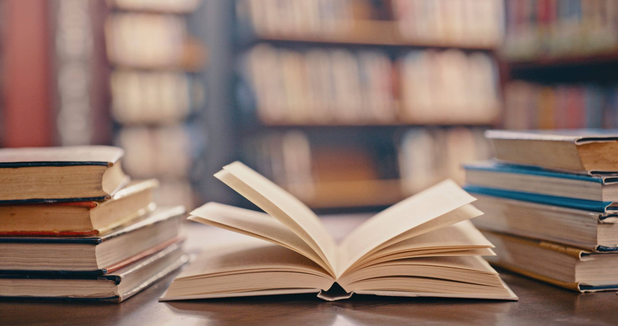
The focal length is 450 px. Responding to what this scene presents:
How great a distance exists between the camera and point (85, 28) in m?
2.61

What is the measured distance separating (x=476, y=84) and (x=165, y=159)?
1882 millimetres

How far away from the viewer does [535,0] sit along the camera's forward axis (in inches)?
88.9

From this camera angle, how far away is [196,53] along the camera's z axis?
2656 mm

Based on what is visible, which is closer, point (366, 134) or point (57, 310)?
point (57, 310)

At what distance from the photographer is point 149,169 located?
8.82ft

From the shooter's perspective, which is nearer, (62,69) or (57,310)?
(57,310)

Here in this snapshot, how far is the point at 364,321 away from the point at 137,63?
2.48 meters

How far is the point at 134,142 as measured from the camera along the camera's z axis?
8.66 feet

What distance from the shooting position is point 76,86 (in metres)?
2.67

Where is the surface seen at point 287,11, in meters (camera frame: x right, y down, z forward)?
(-0.11, -0.78, 2.35)

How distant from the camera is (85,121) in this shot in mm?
2664

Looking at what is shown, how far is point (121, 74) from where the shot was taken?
257 cm

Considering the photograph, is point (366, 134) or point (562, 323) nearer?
point (562, 323)

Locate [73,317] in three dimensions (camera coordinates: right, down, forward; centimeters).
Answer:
(-24, 16, 47)

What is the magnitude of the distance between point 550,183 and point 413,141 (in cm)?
209

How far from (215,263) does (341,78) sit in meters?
2.01

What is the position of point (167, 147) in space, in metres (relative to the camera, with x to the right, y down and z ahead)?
(-0.84, -0.09, 2.69)

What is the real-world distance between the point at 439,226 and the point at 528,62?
219 centimetres

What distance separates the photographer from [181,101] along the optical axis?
2678 millimetres

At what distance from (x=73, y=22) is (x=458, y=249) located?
9.23ft
